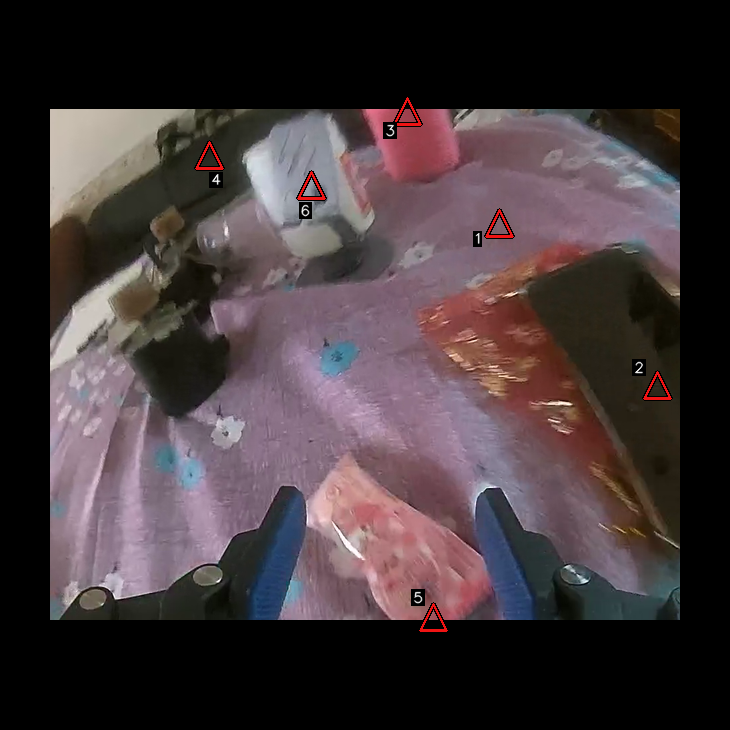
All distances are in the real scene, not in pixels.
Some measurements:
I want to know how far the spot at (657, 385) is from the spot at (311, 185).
25.3 centimetres
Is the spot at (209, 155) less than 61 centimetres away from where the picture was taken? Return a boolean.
False
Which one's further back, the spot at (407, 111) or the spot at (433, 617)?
The spot at (407, 111)
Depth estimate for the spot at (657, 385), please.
14.3 centimetres
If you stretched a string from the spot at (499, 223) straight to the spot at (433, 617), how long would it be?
25.1 centimetres
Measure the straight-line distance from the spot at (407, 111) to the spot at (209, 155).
121.1 centimetres
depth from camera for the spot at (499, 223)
27.1 centimetres
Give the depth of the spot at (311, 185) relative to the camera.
27.8 centimetres
